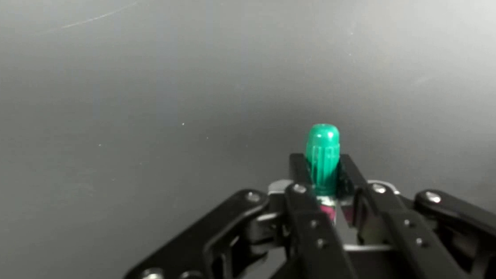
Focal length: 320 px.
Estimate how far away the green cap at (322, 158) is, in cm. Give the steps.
Actual size ≈ 3.6 cm
Endpoints: (322, 124), (322, 196)
Apparent size = 196 − 124 = 72 px
Distance from the camera = focal length × actual size / apparent size = 320 × 3.6 / 72 = 16.0 cm
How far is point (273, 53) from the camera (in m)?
0.236
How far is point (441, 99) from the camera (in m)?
0.236
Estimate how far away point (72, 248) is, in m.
0.280
